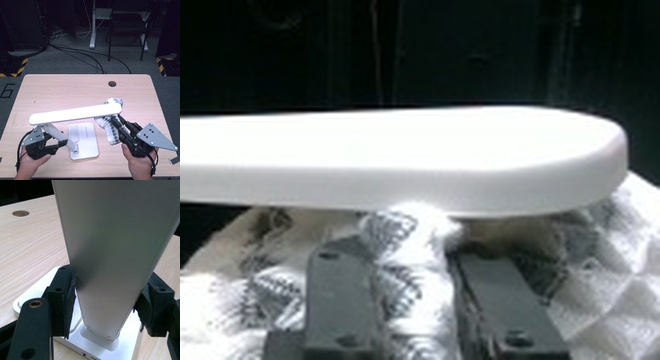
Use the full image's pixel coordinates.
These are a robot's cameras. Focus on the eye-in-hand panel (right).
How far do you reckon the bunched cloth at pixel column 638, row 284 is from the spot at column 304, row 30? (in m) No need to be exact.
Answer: about 1.7 metres
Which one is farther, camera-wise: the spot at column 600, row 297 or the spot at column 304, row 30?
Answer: the spot at column 304, row 30
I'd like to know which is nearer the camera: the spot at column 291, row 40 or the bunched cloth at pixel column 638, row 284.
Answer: the bunched cloth at pixel column 638, row 284
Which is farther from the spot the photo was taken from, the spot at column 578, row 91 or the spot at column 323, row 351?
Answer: the spot at column 578, row 91
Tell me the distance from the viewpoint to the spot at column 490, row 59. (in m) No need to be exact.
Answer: about 1.9 metres
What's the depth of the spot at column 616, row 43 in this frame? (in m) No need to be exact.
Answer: about 2.3 metres
